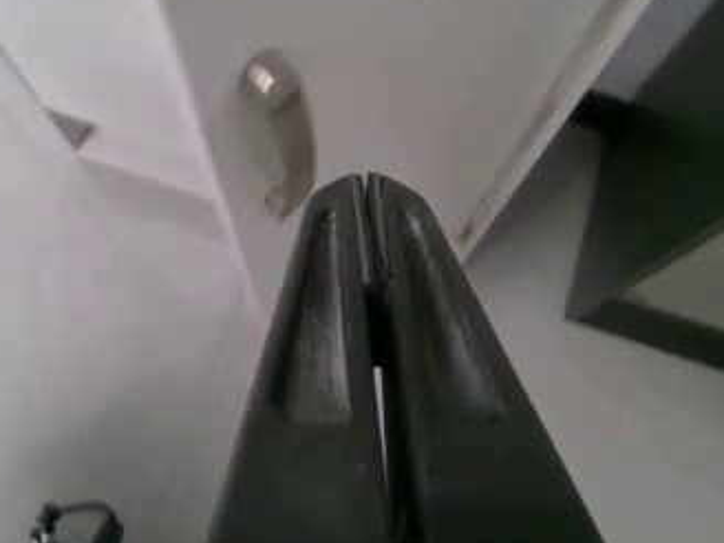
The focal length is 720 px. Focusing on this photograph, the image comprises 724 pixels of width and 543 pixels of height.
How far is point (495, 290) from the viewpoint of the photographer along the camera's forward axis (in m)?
1.089

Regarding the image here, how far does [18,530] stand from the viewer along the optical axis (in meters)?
0.946

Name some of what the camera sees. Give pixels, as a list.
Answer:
- handle (272,133)

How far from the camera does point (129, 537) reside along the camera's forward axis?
95.6 cm

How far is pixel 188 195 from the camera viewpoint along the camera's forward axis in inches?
42.16
